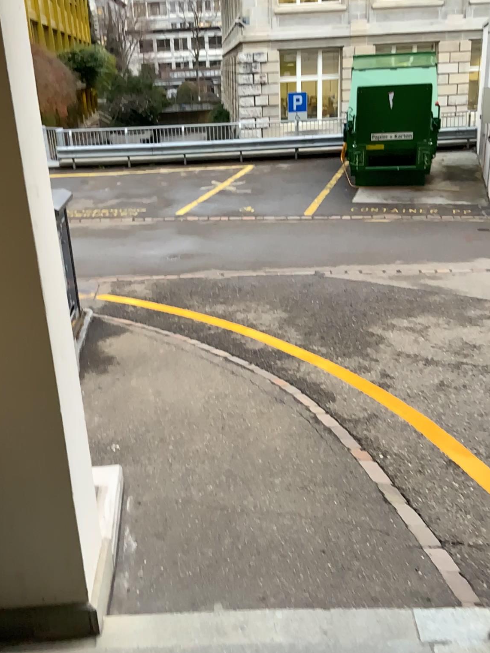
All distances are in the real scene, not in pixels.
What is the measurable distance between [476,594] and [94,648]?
1731 millimetres

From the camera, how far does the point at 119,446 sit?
4552 millimetres

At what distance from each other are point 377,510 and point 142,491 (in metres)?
1.36

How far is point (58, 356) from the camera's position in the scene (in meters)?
2.51

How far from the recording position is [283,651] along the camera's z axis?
252cm

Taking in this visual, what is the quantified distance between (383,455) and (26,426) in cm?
249

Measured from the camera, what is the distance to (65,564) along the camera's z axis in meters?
2.82

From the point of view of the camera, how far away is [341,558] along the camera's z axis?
338 cm

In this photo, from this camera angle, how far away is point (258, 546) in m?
3.50

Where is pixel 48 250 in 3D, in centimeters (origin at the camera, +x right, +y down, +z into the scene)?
(-71, -28, 248)

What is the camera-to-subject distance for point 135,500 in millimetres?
3974

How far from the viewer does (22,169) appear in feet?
7.62

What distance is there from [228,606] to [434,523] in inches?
50.5

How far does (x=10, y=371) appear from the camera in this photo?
2.49m

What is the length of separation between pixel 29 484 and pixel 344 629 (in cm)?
138

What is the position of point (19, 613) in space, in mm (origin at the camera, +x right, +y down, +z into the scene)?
(-941, 1200, 2846)

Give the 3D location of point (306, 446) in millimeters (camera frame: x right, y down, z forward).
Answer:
(400, 783, 4492)
